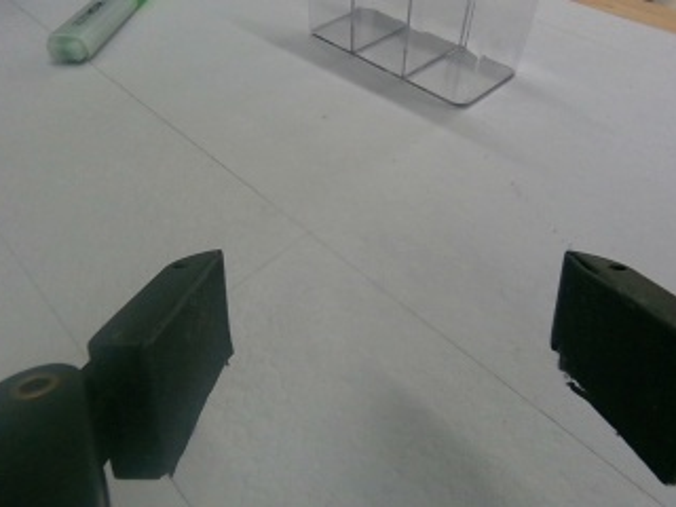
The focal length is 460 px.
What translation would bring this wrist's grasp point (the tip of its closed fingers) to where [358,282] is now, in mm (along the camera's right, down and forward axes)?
(-4, 5, 66)

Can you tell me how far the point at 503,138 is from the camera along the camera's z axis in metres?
0.235

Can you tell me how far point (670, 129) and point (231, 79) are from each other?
9.73 inches

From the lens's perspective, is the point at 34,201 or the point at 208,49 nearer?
the point at 34,201

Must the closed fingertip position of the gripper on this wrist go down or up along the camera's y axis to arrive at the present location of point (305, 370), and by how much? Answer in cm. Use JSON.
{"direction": "down", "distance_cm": 3.3}

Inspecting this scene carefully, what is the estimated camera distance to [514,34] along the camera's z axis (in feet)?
0.810

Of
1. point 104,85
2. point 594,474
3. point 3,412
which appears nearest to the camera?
point 3,412

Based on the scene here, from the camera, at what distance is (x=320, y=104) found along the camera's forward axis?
10.04 inches

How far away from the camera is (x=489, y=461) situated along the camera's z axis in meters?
0.136

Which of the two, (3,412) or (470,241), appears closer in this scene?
(3,412)

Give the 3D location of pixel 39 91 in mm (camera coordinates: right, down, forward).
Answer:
(-171, -93, 265)

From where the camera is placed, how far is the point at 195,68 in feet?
0.920

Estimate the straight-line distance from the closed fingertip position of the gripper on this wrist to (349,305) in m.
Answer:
0.061

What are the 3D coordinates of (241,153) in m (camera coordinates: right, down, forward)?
(-0.047, -0.050, 0.229)

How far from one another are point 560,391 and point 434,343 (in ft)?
0.144

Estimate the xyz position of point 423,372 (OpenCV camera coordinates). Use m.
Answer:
(0.029, 0.040, 0.154)

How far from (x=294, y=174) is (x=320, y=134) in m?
0.033

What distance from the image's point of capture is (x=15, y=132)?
0.789 feet

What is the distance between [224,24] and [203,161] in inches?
5.87

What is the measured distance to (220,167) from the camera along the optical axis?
0.725ft

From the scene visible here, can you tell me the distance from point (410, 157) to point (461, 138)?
3.2cm

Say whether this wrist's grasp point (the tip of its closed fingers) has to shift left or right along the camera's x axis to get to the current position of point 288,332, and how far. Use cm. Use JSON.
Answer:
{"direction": "left", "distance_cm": 2.9}

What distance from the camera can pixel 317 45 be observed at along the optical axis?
0.978 ft

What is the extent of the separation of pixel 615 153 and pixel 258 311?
194 mm

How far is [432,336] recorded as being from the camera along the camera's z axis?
16.3 centimetres

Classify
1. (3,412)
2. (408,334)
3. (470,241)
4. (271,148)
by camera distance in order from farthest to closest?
(271,148), (470,241), (408,334), (3,412)
